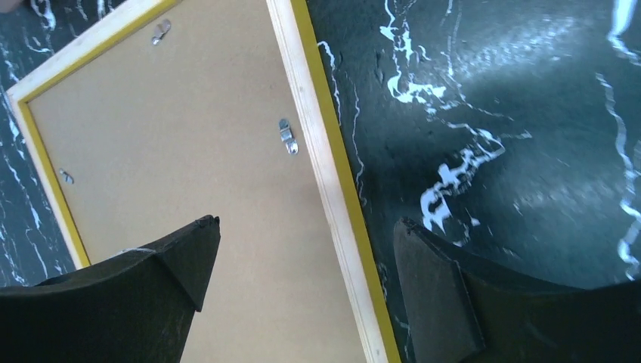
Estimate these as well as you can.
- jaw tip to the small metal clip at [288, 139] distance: 7.9 centimetres
